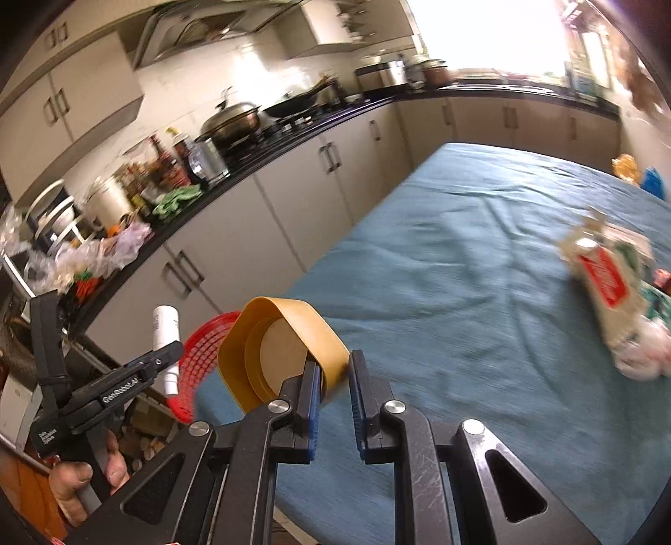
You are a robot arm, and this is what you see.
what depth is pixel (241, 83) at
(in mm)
1084mm
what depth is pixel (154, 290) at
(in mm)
667mm
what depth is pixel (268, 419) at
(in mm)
69mm
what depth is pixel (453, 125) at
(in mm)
1181mm
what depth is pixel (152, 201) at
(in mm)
745mm
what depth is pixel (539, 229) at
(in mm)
237mm
